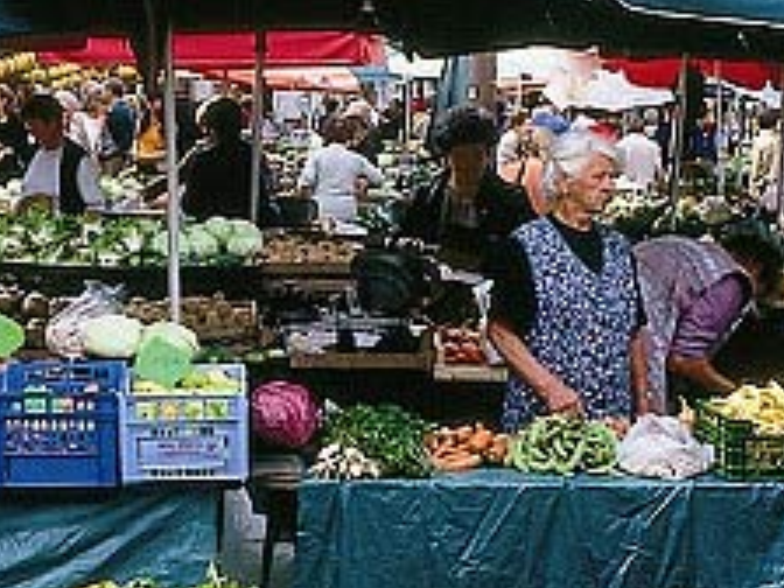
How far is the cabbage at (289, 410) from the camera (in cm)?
605.9
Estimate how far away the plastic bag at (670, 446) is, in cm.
568.0
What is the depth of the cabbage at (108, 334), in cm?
640.2
